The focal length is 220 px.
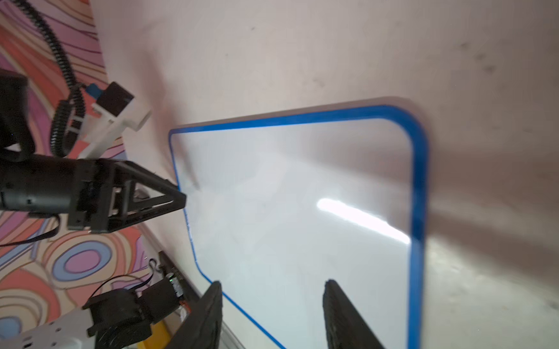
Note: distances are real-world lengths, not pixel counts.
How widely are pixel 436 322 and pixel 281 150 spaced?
12.9cm

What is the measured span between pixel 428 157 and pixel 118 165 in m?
0.26

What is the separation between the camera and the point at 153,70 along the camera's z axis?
28.5 cm

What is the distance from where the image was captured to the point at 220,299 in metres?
0.08

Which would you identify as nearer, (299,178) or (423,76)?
(423,76)

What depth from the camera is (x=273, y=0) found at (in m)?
0.13

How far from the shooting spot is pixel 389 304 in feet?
0.44

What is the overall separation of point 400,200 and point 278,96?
0.318 ft

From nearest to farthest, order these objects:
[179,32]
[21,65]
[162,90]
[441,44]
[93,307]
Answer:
[441,44] → [179,32] → [162,90] → [93,307] → [21,65]

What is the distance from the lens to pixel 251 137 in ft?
0.59

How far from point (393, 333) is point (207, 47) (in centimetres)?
24.7

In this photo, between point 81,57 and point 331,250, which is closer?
point 331,250

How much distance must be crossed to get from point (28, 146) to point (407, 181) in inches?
13.19

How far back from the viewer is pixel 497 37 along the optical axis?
7.6 centimetres

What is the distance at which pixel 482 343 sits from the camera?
0.345 ft

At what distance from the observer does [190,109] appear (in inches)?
9.48

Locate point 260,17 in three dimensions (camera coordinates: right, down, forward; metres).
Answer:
(-0.013, -0.099, 0.142)

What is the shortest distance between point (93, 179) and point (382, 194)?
259mm

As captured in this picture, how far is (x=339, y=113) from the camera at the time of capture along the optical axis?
0.403 feet

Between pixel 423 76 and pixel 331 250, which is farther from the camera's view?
pixel 331 250

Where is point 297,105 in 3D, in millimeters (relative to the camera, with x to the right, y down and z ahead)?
(11, -42, 141)

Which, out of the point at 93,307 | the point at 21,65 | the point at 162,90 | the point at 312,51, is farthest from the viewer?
the point at 21,65

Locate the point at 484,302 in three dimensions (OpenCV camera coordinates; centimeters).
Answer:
(9.3, 5.4, 10.0)
